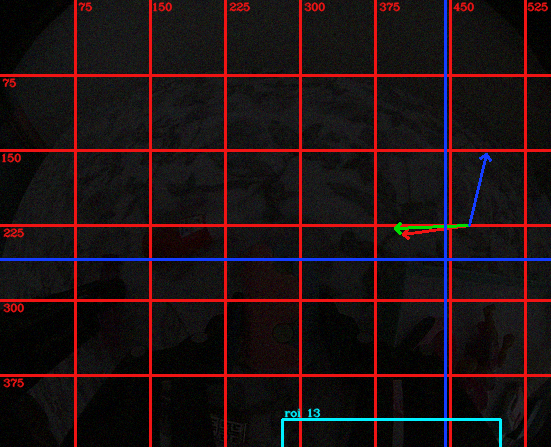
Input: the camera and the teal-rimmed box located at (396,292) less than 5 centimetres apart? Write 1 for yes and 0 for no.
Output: 0
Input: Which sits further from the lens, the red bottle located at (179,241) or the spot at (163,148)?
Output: the spot at (163,148)
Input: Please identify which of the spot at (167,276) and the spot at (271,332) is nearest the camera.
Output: the spot at (271,332)
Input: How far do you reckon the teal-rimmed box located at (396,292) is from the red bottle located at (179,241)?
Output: 13.5 centimetres
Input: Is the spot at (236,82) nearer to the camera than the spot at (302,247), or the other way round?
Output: the spot at (302,247)
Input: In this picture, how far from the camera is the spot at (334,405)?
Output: 9.9 centimetres
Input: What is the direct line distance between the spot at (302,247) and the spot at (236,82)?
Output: 28.4 centimetres
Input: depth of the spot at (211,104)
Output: 22.3 centimetres
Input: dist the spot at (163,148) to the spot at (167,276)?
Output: 15.0 centimetres
